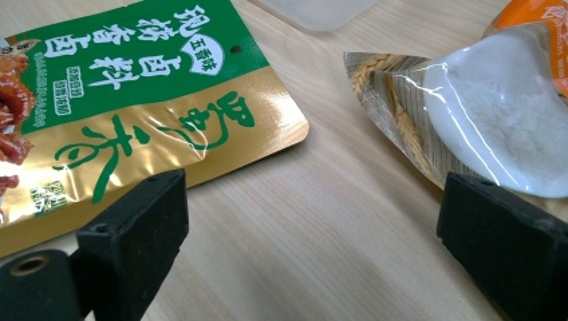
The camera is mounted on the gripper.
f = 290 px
[request] What's the range from the camera to pixel (267, 20)? (Unit: metres) Round it.
[reply] 0.22 meters.
[request] Of the two, the green pouch at (133, 100) and the white packet at (496, 114), which one is farther back?
[reply] The green pouch.
[request] How far is pixel (503, 82) from where the picture was taken? (Unit: metres) Round it.
[reply] 0.14 meters.
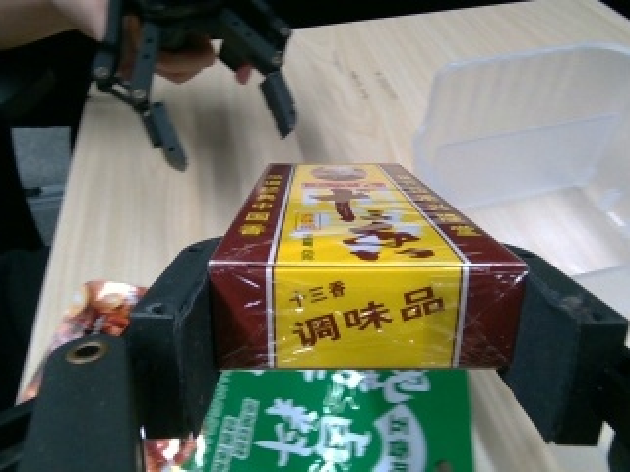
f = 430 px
[request] What's the range from the camera to pixel (530, 36)? (Unit: metres) Round it.
[reply] 0.47 meters.
[request] Of the two, pixel (262, 406) and pixel (205, 91), which one is farther back?
[reply] Pixel (205, 91).
[request] How far is the yellow-and-maroon seasoning box at (365, 266) from where the picture was taken? (Unit: metres) Round it.
[reply] 0.08 meters.
